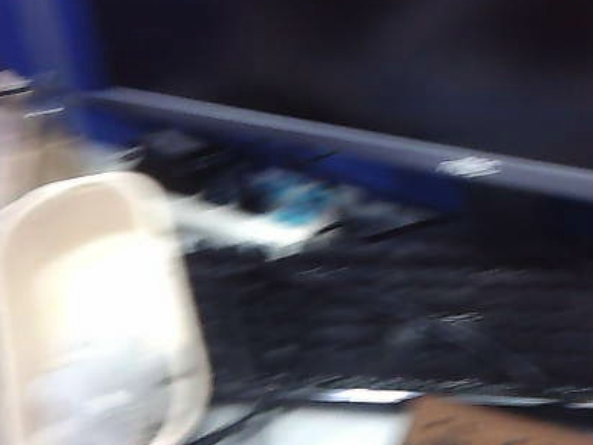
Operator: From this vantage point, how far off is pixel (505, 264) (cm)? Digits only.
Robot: 46.2
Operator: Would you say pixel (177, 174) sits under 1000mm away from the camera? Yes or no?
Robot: yes
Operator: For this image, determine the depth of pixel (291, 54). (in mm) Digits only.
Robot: 438
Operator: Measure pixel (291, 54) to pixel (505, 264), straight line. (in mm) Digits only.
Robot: 210
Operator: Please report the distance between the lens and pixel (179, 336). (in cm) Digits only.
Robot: 37.4
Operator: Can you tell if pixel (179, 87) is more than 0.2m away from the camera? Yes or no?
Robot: yes
